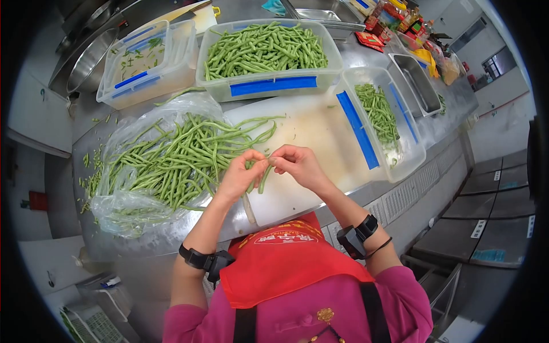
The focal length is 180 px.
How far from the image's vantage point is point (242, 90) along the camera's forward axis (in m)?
0.437

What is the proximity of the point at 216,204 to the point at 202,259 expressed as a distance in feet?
0.394

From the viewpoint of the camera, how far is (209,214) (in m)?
0.298

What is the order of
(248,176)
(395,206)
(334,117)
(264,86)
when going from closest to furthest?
(248,176) → (264,86) → (334,117) → (395,206)

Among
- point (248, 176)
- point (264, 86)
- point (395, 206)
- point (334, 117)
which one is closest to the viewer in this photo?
point (248, 176)

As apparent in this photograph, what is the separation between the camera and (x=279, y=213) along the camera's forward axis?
0.468m

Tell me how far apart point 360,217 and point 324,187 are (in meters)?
0.103

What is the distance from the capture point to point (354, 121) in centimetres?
45.5

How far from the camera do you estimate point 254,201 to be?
46.7 cm

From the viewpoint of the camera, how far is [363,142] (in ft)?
1.462

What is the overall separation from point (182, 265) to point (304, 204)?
1.159ft

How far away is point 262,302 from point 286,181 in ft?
1.079

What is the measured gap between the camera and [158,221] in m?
0.430

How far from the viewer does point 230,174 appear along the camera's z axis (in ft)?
1.040

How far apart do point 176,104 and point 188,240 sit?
1.190ft

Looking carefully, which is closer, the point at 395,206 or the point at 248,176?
the point at 248,176

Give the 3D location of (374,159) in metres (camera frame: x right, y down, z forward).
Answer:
(0.278, -0.006, 0.429)

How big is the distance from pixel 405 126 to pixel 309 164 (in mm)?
470

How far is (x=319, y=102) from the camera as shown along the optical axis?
53.6 centimetres

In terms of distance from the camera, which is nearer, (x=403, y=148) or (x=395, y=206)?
(x=403, y=148)

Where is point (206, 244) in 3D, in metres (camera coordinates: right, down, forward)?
(-0.128, 0.159, 0.291)

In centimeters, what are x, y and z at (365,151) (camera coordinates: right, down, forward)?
(25.8, -2.7, 44.4)
